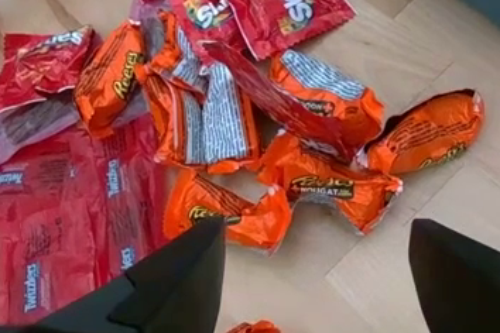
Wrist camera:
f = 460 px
Would the gripper have to move left or right to meet the orange candy seen at (199, 199)? left
Aligning with the red candy packet seen at (288, 3). Lateral correction? Vertical correction? A rough figure will do. left by 0 centimeters and up by 4 centimeters
In gripper-forward terms, how far away is the orange candy seen at (199, 199) from the tips? A rough figure will do. 12 centimeters
if the hand moves 50 centimeters straight ahead, does it still fall short of the red candy packet seen at (288, 3)
True or false? false
